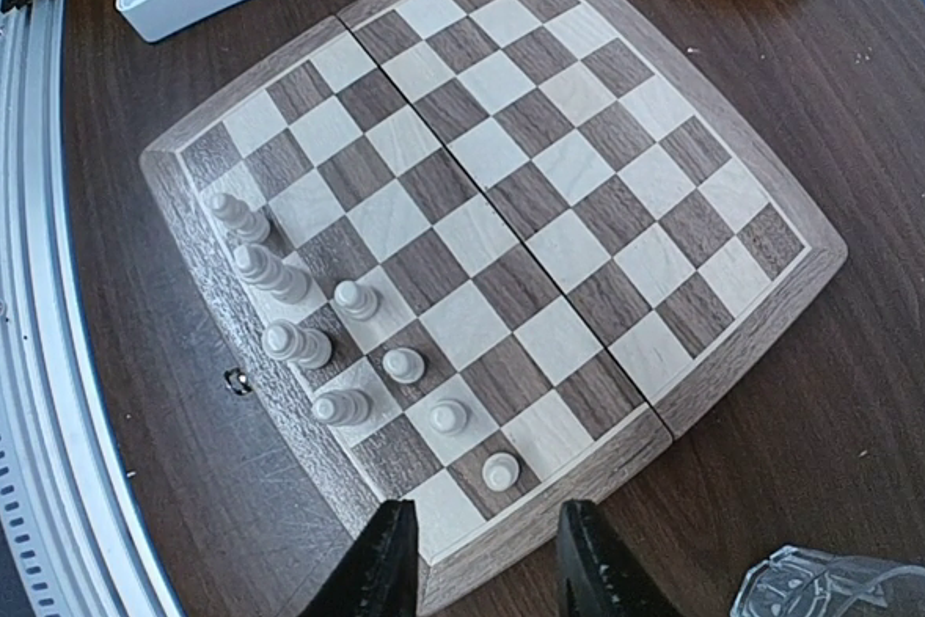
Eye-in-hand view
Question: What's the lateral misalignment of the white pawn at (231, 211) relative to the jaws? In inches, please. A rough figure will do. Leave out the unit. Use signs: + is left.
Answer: 4

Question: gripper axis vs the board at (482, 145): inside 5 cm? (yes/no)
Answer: Yes

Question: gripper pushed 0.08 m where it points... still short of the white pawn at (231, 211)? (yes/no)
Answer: Yes

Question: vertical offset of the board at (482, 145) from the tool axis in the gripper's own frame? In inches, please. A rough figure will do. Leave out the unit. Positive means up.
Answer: 1

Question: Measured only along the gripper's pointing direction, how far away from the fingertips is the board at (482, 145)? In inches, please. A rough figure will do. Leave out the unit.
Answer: 8

